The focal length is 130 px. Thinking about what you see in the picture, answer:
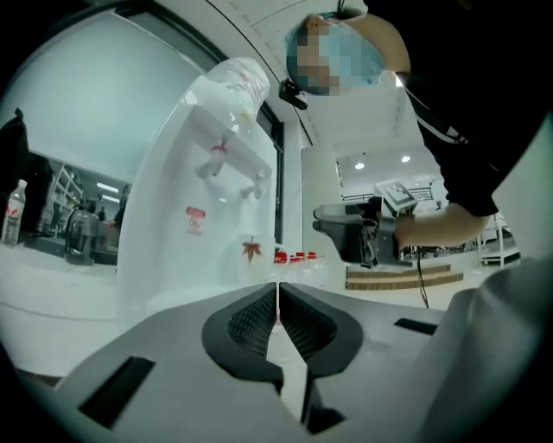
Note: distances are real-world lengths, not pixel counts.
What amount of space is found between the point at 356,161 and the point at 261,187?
5.318 m

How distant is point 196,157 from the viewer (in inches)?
7.73

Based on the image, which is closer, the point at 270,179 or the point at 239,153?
the point at 239,153

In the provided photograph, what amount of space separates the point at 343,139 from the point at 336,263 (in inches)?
128.84

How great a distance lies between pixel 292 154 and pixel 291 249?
1.388m

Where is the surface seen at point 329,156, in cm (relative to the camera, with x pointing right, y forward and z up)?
(70.0, 156.2, 85.0)

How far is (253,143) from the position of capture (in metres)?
0.279

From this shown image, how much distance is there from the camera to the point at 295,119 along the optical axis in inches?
79.41

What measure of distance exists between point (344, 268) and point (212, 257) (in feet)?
4.577

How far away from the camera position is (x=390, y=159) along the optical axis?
3.539 meters

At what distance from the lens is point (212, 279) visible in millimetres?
207

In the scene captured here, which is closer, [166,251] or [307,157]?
[166,251]

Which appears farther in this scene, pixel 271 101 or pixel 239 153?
pixel 271 101

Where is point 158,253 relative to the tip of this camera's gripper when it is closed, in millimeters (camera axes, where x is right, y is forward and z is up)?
(-170, 28, 8)

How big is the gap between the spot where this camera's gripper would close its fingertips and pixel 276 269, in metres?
0.504

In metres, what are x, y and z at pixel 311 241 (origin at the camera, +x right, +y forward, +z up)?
(0.400, 1.469, -0.254)

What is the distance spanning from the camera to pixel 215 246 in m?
0.222

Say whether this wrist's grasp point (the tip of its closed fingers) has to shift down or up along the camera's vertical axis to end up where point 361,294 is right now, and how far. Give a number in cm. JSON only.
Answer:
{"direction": "down", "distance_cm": 88.5}

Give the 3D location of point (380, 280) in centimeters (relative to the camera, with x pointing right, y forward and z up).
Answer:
(146.0, 144.9, -85.8)

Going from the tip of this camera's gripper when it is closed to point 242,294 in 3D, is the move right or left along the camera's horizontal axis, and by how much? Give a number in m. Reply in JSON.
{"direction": "left", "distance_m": 0.033}

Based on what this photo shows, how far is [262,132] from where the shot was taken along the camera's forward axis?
1.032 ft

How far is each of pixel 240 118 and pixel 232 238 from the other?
265 millimetres

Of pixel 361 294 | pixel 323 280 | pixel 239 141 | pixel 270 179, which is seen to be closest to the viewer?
pixel 239 141

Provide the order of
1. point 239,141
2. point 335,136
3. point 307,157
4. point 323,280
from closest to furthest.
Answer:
point 239,141 < point 323,280 < point 307,157 < point 335,136

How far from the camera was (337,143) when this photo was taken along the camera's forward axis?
304.2cm

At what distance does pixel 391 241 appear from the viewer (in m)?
0.164

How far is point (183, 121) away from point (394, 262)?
0.393 m
